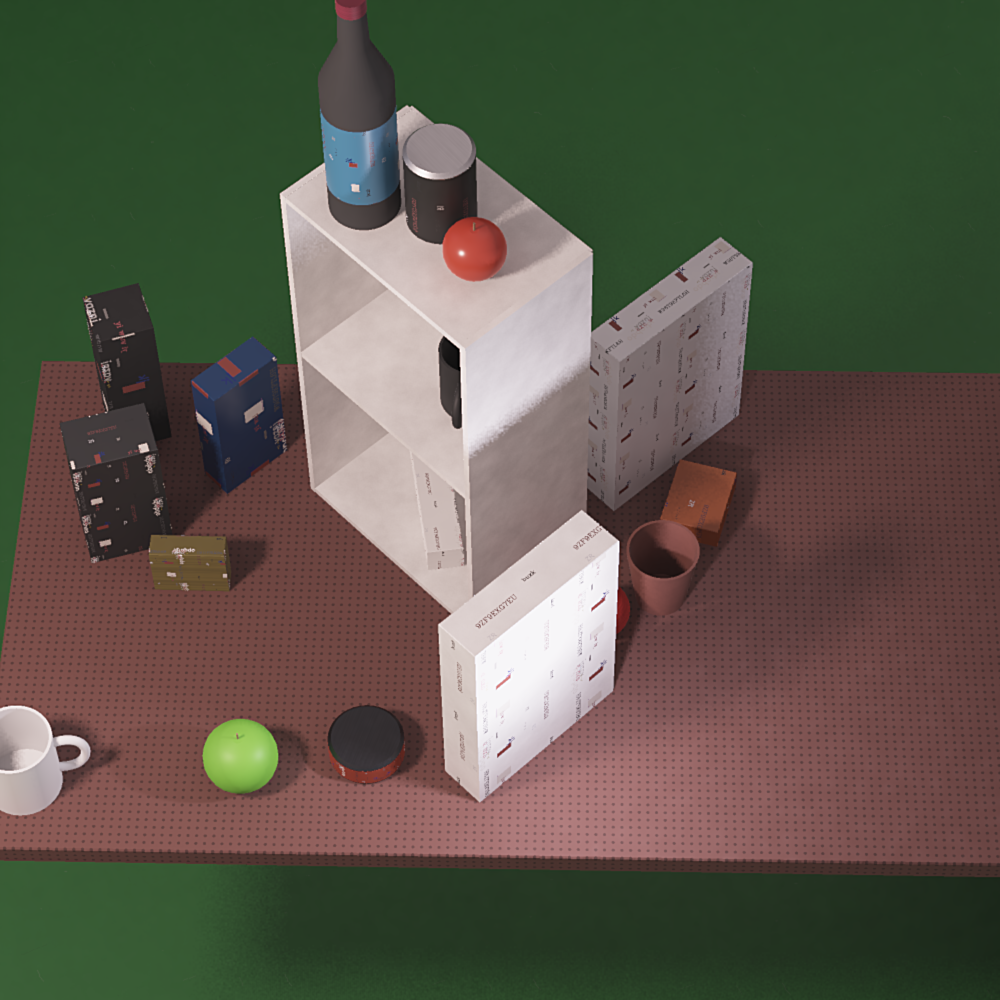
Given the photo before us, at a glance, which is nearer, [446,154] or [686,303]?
[446,154]

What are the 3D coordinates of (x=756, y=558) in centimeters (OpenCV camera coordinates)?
(29.8, 6.8, 353.1)

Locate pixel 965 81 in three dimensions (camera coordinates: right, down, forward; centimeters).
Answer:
(76.4, -68.7, 498.8)

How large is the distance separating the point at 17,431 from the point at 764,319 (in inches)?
45.60

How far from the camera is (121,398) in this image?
3.549m

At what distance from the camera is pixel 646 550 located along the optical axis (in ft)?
11.414

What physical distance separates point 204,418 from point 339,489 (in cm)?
19.2

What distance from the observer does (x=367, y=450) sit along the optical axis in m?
3.616

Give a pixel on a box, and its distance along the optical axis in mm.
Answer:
(127, 354), 3489 mm

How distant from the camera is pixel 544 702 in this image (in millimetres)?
3306

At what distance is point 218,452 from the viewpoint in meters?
3.529

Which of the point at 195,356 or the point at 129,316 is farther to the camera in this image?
the point at 195,356

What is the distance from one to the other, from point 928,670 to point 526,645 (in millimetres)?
530

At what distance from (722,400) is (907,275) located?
4.083 ft

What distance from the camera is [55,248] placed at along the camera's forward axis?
15.754ft

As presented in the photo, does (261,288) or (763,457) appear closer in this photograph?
(763,457)

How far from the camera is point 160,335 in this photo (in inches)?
185.02

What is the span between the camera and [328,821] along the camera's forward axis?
333.7 centimetres
